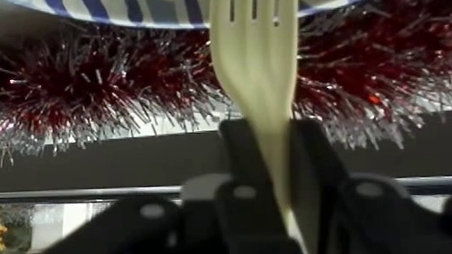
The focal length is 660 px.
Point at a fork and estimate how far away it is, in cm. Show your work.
Position in the image: (252, 4)
Endpoints: (213, 62), (296, 63)
Apparent size = √((296 - 213)² + (63 - 62)²) = 83 px
Actual size ≈ 2.2 cm
Distance from the camera = focal length × actual size / apparent size = 660 × 2.2 / 83 = 17.5 cm
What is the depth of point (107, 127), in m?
0.361
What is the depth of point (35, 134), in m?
0.376
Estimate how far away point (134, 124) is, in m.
0.353
